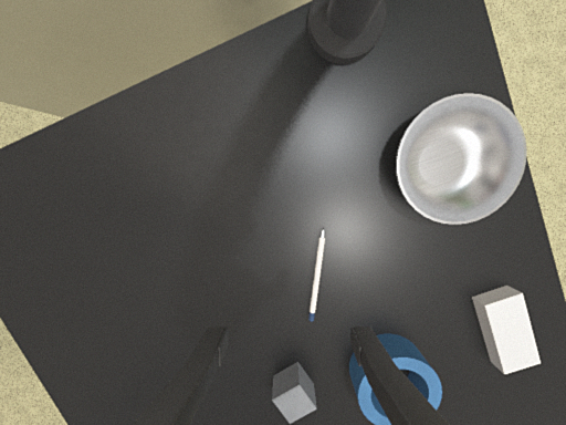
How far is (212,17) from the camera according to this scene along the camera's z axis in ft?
1.733

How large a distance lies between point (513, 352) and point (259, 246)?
0.377 m

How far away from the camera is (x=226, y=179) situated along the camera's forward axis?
1.100 ft

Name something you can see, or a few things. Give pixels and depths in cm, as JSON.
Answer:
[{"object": "pen", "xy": [316, 276], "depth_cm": 34.6}, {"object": "bowl", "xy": [461, 158], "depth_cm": 32.3}, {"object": "block", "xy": [293, 393], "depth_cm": 33.3}]

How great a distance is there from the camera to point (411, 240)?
345 millimetres

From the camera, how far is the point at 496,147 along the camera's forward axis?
1.006 ft

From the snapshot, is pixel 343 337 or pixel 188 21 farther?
pixel 188 21

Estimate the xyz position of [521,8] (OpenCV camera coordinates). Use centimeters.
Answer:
(102.1, -87.4, 106.8)

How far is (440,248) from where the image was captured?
1.135 ft

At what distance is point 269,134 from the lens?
32.6 cm

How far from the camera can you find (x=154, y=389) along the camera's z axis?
0.385m

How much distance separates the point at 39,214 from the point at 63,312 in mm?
148

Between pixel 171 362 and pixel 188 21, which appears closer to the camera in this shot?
pixel 171 362

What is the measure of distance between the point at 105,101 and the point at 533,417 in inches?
30.37

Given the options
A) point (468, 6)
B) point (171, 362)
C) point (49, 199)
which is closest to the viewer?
point (468, 6)

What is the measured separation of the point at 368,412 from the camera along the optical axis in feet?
1.088

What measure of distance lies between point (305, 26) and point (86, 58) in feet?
1.528

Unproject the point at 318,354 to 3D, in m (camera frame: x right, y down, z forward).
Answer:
(0.054, 0.213, 0.373)
